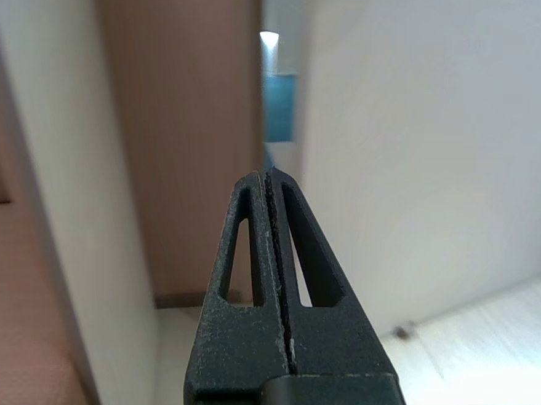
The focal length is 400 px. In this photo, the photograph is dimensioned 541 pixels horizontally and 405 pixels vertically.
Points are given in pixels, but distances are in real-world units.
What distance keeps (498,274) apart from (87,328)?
997 millimetres

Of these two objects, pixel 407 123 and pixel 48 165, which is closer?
pixel 48 165

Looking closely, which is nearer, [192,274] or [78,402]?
[78,402]

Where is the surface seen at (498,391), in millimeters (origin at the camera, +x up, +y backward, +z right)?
(-415, -927, 493)

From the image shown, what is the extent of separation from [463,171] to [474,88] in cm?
16.9

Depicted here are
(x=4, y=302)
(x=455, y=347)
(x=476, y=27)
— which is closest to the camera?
(x=4, y=302)

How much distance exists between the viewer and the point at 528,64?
716mm

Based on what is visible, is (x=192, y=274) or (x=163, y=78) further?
(x=192, y=274)

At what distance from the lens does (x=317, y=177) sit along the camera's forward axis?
67.8 centimetres

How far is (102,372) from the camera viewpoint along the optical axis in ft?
1.737

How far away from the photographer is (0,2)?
1.039 feet

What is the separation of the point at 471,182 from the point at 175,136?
608mm

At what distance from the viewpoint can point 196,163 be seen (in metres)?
0.906

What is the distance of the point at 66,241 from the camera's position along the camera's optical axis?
0.431 m

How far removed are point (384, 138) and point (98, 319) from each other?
1.723ft

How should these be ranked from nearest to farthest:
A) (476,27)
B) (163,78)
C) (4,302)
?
1. (4,302)
2. (476,27)
3. (163,78)

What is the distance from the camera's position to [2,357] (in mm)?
443

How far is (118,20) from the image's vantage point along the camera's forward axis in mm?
708

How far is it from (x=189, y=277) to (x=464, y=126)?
743mm

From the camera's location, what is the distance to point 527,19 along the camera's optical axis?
2.175 ft

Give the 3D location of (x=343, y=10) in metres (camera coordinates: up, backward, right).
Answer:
(0.254, -0.542, 0.094)

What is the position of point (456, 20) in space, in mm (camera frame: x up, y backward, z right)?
(266, -616, 268)

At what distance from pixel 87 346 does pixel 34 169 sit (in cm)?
23.6
